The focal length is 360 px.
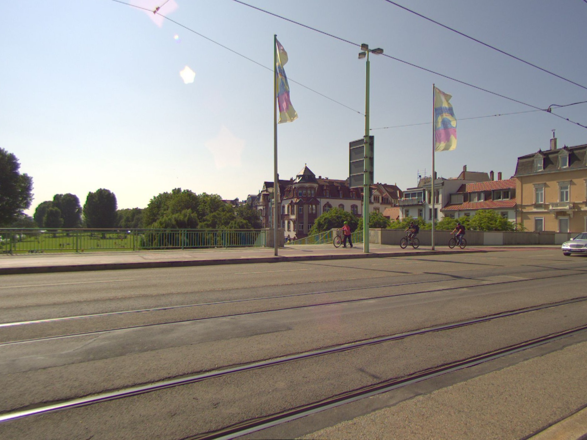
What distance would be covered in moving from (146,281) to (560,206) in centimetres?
4800

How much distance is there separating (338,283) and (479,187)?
53.0m

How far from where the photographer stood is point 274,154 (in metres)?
16.8

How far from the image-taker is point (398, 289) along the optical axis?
8089mm

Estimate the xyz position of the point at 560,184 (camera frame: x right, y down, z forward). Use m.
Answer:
(32.81, -4.12, 44.93)

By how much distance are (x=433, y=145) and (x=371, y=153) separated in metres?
5.48

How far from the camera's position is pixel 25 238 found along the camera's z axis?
15.6m

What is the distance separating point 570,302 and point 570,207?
1749 inches

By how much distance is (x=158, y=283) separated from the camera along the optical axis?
8705mm

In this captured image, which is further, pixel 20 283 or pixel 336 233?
pixel 336 233

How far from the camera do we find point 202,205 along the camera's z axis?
79.7 metres

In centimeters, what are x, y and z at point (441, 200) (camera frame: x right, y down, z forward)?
(2419, -301, 5950)

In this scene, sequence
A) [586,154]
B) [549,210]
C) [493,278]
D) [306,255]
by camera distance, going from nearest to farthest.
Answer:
1. [493,278]
2. [306,255]
3. [586,154]
4. [549,210]

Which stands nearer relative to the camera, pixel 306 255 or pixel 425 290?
pixel 425 290

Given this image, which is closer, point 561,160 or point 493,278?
point 493,278

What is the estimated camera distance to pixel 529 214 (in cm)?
4637

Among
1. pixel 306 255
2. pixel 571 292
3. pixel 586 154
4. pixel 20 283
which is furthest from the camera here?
pixel 586 154

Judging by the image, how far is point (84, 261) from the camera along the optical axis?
40.3 ft

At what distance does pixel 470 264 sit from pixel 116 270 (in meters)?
12.8

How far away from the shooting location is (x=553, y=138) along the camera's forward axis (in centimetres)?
5044

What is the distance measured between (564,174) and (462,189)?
49.3 feet

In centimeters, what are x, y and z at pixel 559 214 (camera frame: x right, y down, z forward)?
(3156, -58, 4329)

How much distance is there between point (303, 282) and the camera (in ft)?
27.3
